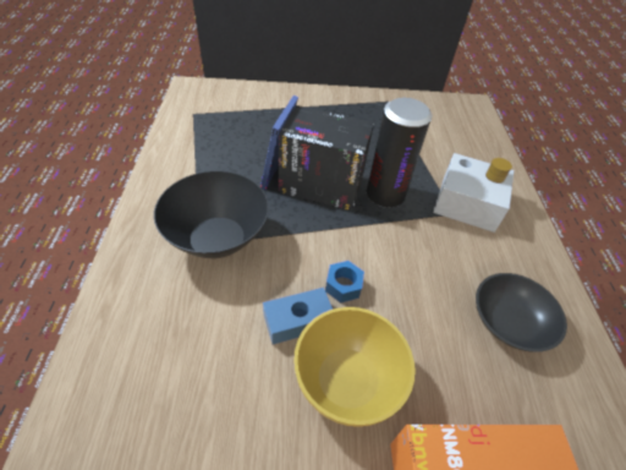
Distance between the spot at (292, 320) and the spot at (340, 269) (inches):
3.4 in
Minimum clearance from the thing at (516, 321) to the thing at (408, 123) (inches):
5.7 in
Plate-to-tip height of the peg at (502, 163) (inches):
0.8 in
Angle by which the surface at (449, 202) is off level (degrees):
90 degrees
